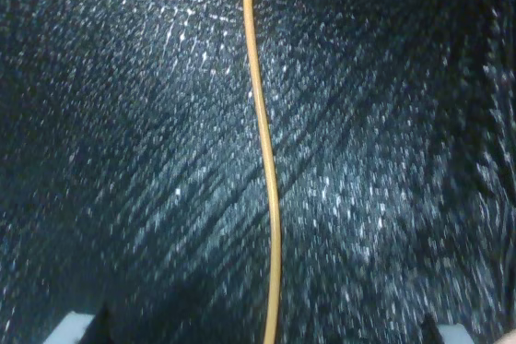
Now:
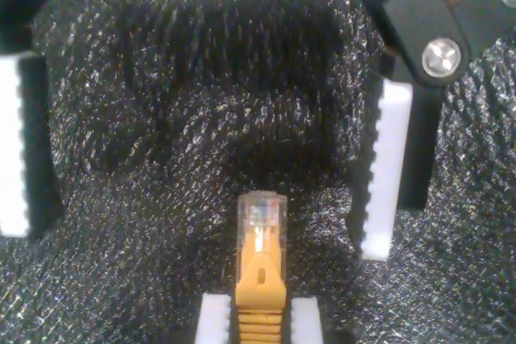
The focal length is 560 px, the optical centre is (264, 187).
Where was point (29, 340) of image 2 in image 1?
out of view
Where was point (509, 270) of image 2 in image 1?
out of view
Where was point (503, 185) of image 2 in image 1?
out of view
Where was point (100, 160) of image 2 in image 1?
out of view
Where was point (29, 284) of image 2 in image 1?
out of view
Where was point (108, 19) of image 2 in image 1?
out of view
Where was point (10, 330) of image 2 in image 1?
out of view
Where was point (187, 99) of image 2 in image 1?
out of view
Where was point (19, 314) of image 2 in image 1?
out of view
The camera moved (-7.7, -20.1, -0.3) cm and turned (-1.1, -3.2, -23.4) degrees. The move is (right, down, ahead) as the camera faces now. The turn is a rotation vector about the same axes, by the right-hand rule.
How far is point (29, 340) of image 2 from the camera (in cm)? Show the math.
Same point in image 1: out of view, so can't triangulate
Depth by eye ≈ 39.5 cm
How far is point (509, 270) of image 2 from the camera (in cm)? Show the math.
Same point in image 1: out of view, so can't triangulate
Depth by eye ≈ 37.5 cm
